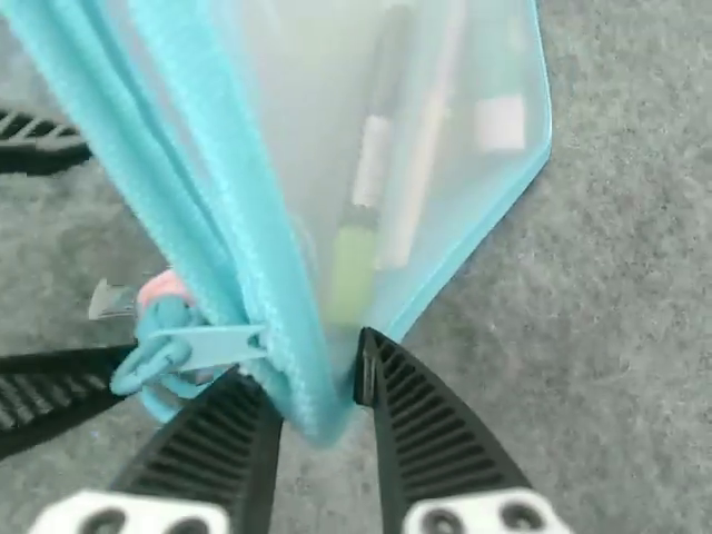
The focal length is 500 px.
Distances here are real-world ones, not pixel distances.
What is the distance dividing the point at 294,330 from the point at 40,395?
0.200 ft

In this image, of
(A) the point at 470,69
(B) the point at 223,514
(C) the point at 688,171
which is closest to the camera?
(B) the point at 223,514

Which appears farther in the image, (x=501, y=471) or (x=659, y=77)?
(x=659, y=77)

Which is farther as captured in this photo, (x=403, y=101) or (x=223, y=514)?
(x=403, y=101)

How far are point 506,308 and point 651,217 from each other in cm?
9.1

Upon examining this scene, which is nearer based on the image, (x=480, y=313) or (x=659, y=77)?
(x=480, y=313)

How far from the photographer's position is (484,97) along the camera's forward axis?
0.236m

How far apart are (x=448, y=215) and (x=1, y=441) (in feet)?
0.579

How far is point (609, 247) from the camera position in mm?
246

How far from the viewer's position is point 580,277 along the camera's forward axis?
0.792ft

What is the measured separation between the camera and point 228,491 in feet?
0.266

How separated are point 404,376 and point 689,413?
199 millimetres

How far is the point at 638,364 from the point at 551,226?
0.077m

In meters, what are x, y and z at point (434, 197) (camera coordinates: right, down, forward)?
(0.030, -0.031, 0.225)

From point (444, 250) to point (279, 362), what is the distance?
5.27 inches

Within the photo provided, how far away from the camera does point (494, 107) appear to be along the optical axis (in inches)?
9.31

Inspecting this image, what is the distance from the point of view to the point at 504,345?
9.10 inches

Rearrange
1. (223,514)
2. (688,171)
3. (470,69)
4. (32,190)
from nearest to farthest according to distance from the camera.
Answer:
(223,514), (32,190), (470,69), (688,171)

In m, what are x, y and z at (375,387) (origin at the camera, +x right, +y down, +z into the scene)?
(0.002, 0.027, 0.114)

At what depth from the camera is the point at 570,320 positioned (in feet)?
0.780

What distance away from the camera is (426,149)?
0.746ft

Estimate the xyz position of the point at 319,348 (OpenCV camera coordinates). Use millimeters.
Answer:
(-10, 18, 108)

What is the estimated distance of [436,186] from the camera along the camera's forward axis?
0.226 meters
